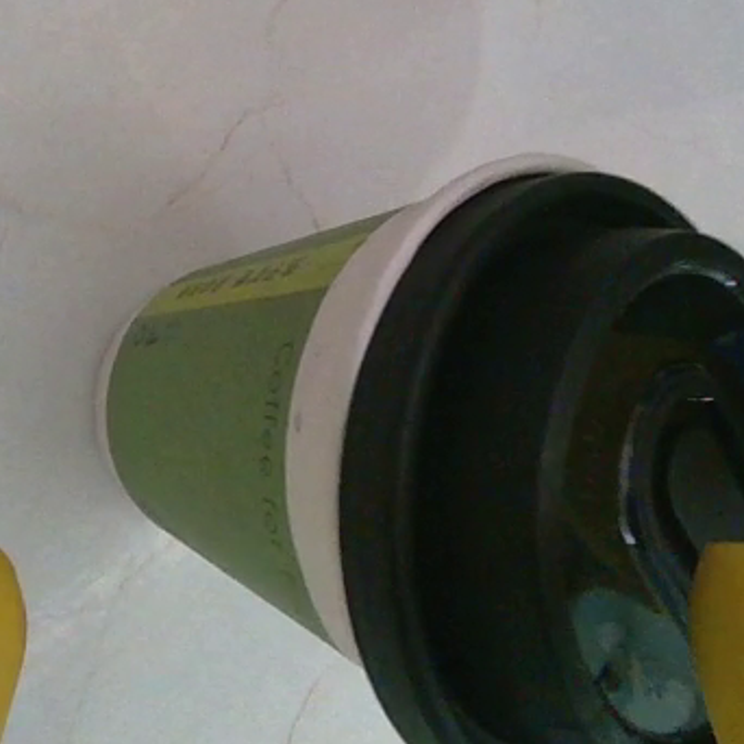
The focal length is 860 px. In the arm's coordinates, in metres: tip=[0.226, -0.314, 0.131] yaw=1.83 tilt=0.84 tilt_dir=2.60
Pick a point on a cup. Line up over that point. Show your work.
Cup: pixel (242, 449)
Where the gripper would land: (328, 582)
Error right in the picture ≈ 0.005 m (measured in the arm's xy plane; from this camera angle, the point appears left of the landing spot)
Error up in the picture ≈ 0.012 m
Picture right, in the arm's axes = (cos(yaw), sin(yaw)) = (cos(1.83), sin(1.83)) = (-0.256, 0.967)
Picture up, in the arm's axes = (-sin(yaw), cos(yaw)) = (-0.967, -0.256)
Move = error right · picture right + error up · picture up = 0.005 · (-0.256, 0.967) + 0.012 · (-0.967, -0.256) = (-0.013, 0.002) m
Target = tip + move = (0.226, -0.314) + (-0.013, 0.002) = (0.213, -0.312) m
Distance to move = √((-0.013)² + 0.002²) = 0.013 m
Lined up before moving (within 0.02 m)? 0.013 < 0.02, so yes
